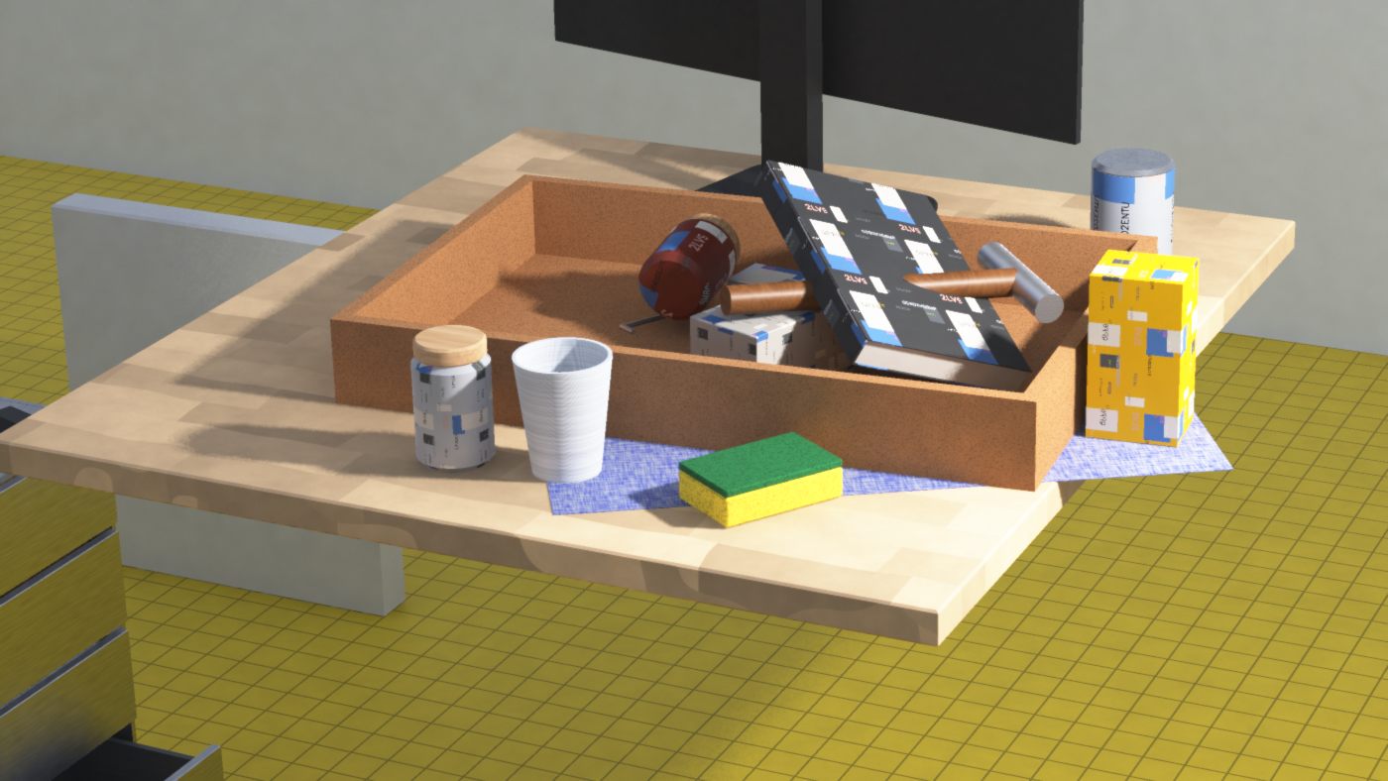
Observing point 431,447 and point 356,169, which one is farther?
point 356,169

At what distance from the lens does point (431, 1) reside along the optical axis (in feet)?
19.394

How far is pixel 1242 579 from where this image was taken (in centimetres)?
452.9

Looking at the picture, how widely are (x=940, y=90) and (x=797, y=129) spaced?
15.7 cm

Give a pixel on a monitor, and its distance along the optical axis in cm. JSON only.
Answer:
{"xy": [859, 59], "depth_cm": 301.2}

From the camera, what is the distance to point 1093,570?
4567 millimetres

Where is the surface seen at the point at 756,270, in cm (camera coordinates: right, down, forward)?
(5.6, -10.6, 284.9)

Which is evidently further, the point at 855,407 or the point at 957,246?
the point at 957,246

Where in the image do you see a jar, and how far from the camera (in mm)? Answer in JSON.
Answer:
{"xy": [689, 267], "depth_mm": 2765}

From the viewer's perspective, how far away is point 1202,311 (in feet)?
9.310

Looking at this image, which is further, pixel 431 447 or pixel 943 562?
pixel 431 447

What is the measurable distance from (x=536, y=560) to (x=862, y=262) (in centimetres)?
41.8

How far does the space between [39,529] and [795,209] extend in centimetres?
113.6

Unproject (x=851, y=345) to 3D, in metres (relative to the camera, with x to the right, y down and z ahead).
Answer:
(0.126, -0.036, 2.577)

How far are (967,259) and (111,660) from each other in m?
1.239

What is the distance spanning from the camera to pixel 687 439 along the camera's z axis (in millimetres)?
2575

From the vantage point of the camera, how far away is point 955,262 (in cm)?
273.9

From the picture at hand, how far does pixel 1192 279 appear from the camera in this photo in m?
2.537

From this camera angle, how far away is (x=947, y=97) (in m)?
2.962
